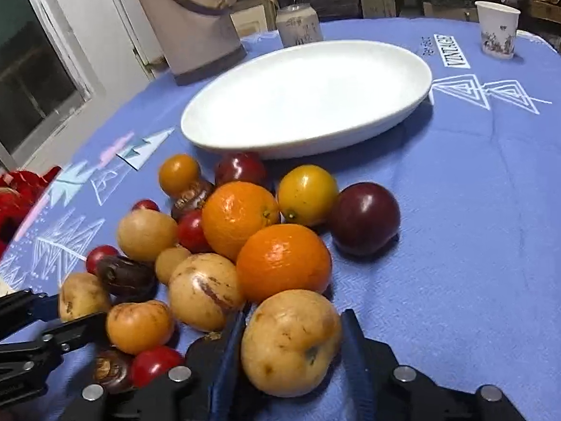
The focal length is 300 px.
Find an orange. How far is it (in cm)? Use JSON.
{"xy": [284, 264], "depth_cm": 13.0}
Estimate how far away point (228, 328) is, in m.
0.11
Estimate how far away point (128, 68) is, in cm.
119.3
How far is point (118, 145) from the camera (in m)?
0.40
